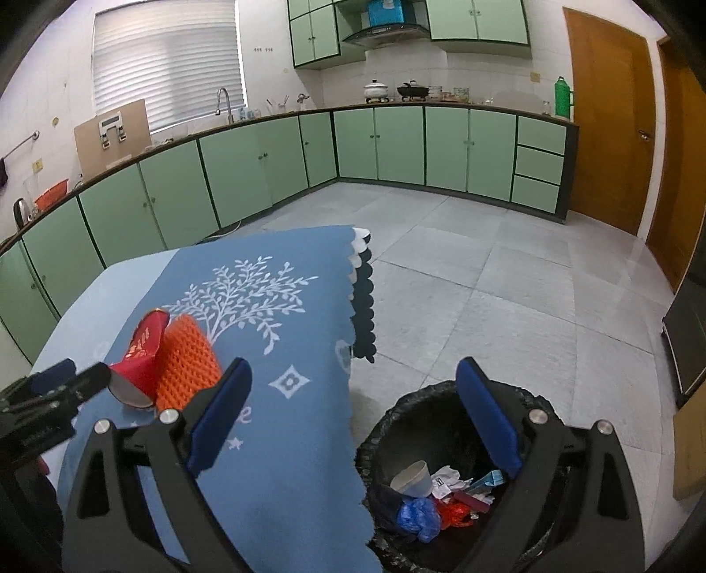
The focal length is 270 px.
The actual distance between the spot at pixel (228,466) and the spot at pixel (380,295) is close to 38.4 in.
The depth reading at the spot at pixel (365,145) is 86.3 in.
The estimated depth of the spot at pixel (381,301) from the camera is 41.9 in.
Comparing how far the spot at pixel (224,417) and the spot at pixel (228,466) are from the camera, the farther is the spot at pixel (228,466).
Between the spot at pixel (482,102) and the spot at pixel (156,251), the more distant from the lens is the spot at pixel (482,102).
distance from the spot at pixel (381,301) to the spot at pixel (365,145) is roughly 69.1 in
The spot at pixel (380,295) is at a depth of 43.0 in.
